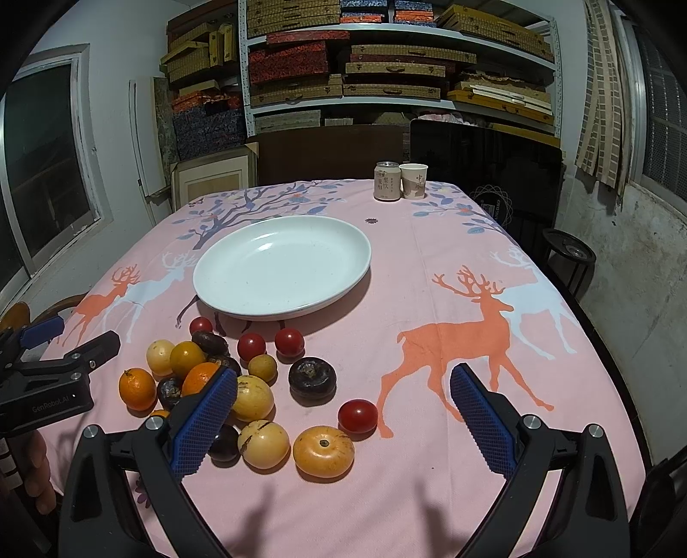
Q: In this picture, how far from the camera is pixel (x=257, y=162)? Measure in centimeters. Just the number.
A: 135.8
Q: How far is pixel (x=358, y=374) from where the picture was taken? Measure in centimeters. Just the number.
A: 24.3
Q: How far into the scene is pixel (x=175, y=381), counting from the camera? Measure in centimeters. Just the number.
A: 21.1
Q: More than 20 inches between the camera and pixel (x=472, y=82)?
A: yes
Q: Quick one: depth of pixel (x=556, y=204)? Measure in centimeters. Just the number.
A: 123.2
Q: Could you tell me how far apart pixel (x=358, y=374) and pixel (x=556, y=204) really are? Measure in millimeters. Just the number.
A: 1793
